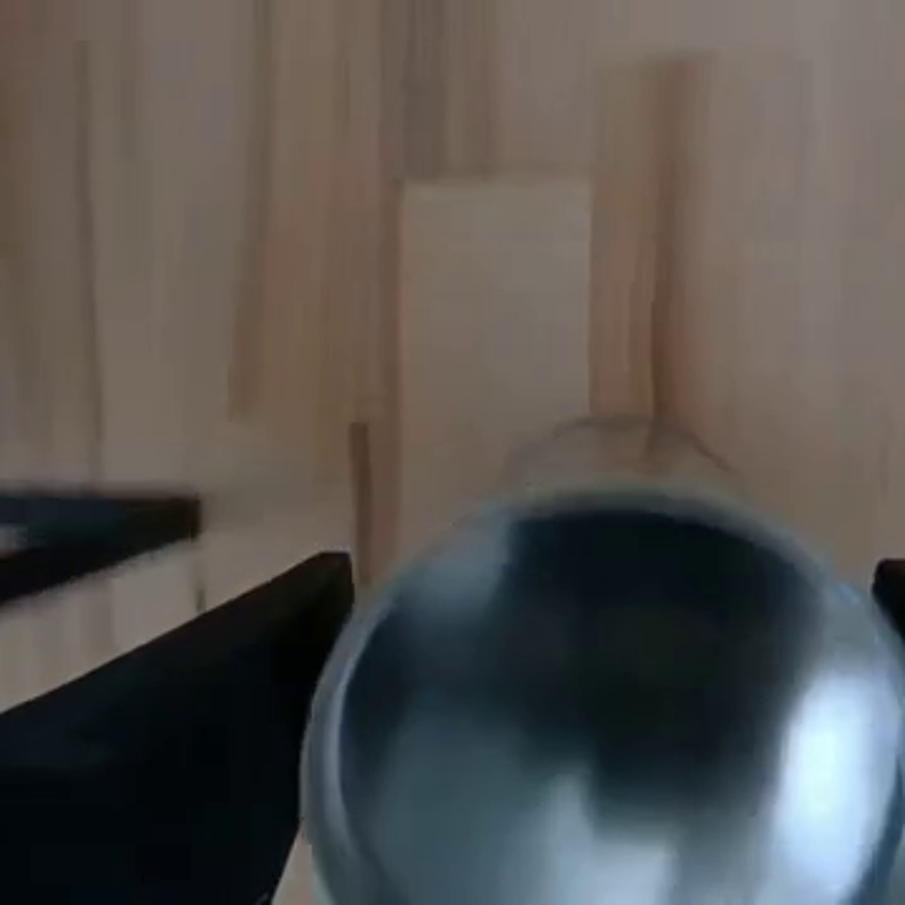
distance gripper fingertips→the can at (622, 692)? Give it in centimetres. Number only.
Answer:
2.5
